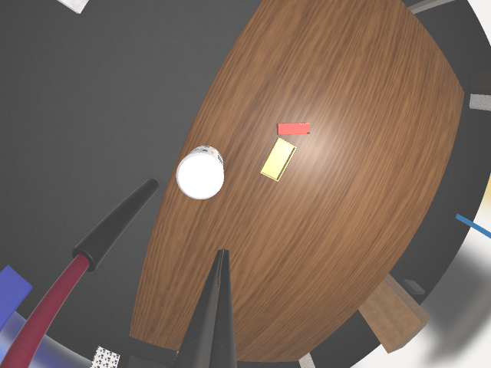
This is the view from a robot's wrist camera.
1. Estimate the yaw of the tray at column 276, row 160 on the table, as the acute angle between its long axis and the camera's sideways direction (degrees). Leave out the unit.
63
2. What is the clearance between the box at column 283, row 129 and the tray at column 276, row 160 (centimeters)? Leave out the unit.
0.5
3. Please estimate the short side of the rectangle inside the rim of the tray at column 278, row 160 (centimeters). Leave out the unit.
4.0
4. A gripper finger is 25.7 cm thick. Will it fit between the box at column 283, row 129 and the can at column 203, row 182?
No.
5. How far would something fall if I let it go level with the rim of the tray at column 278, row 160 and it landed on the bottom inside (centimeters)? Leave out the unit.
1.2
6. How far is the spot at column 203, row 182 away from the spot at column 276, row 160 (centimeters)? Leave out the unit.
17.9
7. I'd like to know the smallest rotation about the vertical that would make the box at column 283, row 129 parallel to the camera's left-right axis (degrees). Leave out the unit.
4
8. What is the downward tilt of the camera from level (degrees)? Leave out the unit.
72
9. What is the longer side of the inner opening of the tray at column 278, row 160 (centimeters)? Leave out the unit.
7.8
